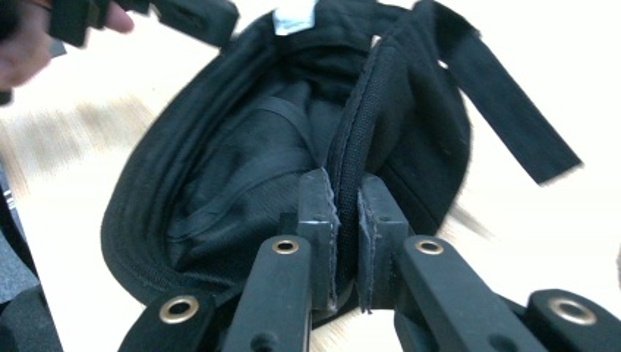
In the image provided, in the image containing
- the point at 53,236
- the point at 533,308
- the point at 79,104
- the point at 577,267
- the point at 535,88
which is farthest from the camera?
the point at 79,104

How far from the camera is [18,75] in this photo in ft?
0.56

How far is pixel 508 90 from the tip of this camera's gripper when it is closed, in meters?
0.09

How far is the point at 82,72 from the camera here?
0.29m

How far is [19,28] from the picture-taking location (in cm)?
16.5

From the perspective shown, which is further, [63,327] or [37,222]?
[37,222]

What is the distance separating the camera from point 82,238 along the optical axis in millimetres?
180

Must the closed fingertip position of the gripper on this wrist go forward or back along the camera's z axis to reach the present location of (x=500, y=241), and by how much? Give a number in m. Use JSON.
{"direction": "forward", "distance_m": 0.046}

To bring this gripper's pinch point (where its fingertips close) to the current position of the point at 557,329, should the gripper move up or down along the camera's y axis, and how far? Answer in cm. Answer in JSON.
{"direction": "down", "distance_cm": 1.8}

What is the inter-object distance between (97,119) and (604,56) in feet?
1.28

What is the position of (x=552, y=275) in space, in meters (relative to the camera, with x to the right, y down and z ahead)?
(0.113, 0.046, 0.147)

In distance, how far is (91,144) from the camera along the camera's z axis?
9.01 inches

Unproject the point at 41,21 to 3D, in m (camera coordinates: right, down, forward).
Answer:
(-0.144, -0.083, 0.170)

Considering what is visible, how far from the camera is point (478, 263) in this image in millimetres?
153

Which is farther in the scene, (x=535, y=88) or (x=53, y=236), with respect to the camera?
(x=535, y=88)

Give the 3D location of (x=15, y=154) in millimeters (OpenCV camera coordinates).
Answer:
(-212, -15, 228)

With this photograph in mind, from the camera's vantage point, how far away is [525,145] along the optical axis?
141 mm

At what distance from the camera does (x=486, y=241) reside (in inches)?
6.26

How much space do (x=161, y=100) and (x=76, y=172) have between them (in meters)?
0.08

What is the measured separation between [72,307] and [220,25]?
0.16 metres

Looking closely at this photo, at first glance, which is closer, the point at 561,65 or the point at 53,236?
the point at 53,236

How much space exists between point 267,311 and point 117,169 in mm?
201

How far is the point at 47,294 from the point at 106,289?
0.03 metres

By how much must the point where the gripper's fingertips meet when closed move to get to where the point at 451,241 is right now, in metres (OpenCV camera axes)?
(0.063, 0.027, 0.048)

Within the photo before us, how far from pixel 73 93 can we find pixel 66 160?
8.5 cm

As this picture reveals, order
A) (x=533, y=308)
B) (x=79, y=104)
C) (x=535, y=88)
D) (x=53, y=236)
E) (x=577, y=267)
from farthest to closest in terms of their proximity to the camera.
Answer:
1. (x=79, y=104)
2. (x=535, y=88)
3. (x=53, y=236)
4. (x=577, y=267)
5. (x=533, y=308)

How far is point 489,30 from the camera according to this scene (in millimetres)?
276
